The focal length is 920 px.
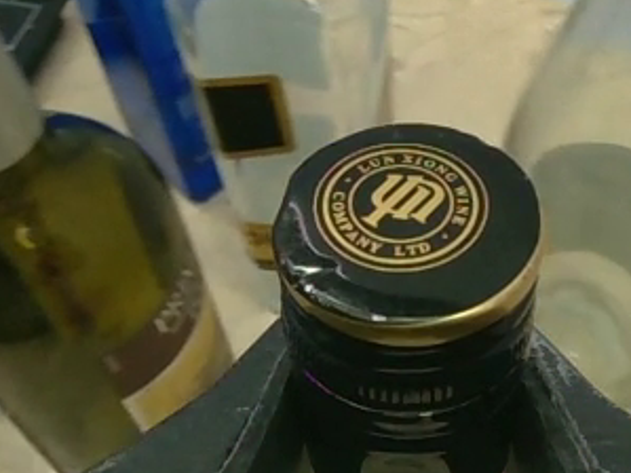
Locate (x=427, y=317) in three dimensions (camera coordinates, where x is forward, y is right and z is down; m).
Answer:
(0.093, 0.012, 0.008)

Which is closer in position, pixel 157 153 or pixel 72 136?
pixel 72 136

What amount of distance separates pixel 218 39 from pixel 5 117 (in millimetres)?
106

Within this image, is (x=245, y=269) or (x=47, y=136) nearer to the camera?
(x=47, y=136)

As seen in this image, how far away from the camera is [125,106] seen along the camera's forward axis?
18.51 inches

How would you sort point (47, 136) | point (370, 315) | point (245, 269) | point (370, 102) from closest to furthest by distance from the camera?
1. point (370, 315)
2. point (47, 136)
3. point (370, 102)
4. point (245, 269)

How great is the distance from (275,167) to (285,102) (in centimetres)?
3.9

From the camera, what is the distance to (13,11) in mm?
571

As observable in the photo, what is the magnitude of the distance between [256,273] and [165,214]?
208 millimetres

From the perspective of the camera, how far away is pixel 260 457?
0.09 metres

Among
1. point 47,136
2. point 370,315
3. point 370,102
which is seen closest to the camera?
point 370,315

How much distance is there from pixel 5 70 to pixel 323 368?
136mm

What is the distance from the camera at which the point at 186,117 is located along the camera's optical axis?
1.454 ft

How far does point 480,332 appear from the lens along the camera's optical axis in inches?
3.78

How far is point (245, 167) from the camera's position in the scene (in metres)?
0.36

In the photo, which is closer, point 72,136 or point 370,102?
point 72,136

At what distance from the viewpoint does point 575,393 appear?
0.10 meters

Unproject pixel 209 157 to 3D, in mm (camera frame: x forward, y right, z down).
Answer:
(471, -52, -40)

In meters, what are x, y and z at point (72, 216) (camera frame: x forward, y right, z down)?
(0.234, -0.059, -0.005)

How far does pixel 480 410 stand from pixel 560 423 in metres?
0.01

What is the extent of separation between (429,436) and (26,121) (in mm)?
147

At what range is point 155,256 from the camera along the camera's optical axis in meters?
0.25

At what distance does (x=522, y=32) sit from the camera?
0.55 meters
